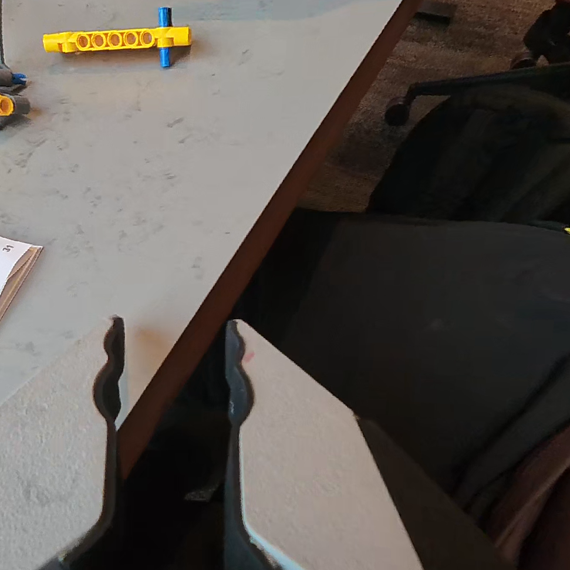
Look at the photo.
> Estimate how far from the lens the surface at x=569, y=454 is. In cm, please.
~21.3 cm.
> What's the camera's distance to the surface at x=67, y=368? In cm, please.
~9.7 cm.
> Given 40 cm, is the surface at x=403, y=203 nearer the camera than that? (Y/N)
N.
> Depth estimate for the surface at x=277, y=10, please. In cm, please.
~29.6 cm.
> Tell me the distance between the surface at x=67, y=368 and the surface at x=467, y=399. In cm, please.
~21.7 cm.
